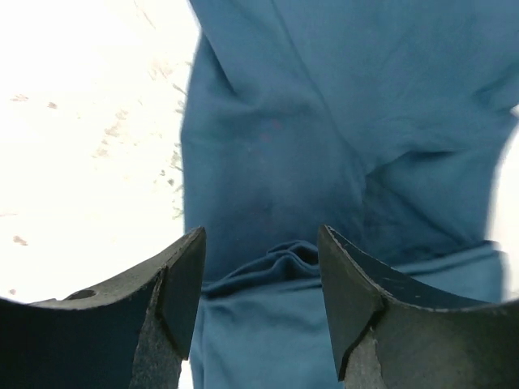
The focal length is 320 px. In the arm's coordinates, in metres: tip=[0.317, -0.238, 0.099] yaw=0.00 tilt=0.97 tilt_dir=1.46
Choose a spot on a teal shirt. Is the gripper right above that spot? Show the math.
Teal shirt: pixel (276, 259)
Where the gripper would land: (246, 231)
Offset right in the picture ≈ 0.018 m
Offset up in the picture ≈ -0.018 m
Picture right, in the arm's axes = (cos(yaw), sin(yaw)) = (cos(0.00), sin(0.00)) = (1.000, 0.000)
Picture up, in the arm's axes = (-sin(yaw), cos(yaw)) = (0.000, 1.000)
Move = offset right * picture right + offset up * picture up = 0.018 * (1.000, 0.000) + (-0.018) * (0.000, 1.000) = (0.018, -0.018) m
Goal = tip + move = (0.317, -0.238) + (0.018, -0.018) = (0.335, -0.256) m
Distance to move = sqrt(0.018^2 + (-0.018)^2) = 0.025 m
Lined up (within 0.02 m)? 0.025 >= 0.02, so no
